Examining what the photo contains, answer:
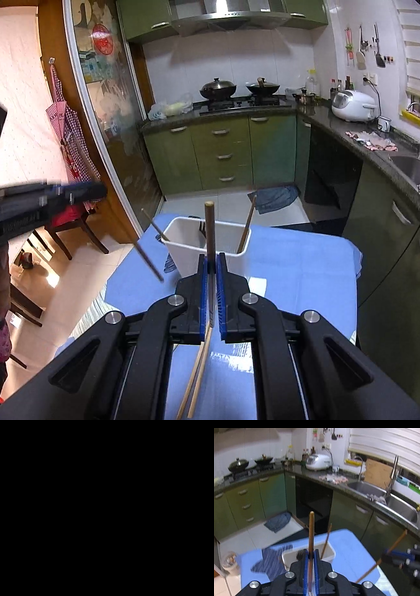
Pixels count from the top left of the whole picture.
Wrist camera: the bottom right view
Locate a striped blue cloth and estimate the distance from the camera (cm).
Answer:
(271,561), 42.2 cm

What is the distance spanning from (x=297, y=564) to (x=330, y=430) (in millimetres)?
1761

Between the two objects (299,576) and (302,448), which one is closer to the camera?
(299,576)

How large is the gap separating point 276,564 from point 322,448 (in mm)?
1679

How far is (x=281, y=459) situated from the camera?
5.624ft

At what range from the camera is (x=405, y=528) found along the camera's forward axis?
0.587 metres

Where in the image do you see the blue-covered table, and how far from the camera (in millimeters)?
(355, 551), 500 millimeters

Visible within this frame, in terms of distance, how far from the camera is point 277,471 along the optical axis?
1.436m

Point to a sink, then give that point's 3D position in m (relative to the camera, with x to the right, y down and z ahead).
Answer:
[394,499], at (0.765, -0.143, 0.924)

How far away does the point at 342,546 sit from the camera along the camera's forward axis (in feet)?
1.715

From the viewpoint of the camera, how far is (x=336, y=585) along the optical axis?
0.066 meters

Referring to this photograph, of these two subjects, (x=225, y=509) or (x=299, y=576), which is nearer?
(x=299, y=576)

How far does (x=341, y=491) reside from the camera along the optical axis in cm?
92.7

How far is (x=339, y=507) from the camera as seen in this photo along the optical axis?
3.331 ft

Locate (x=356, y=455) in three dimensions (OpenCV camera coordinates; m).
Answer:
(0.540, -0.781, 1.343)

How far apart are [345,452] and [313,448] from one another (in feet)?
1.677

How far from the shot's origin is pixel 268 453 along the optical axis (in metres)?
1.695

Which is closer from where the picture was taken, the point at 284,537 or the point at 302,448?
the point at 284,537

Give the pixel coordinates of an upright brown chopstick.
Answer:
(311,531)

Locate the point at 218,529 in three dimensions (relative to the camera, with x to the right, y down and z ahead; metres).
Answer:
(-1.371, 0.198, 1.117)

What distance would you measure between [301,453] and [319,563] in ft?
6.668
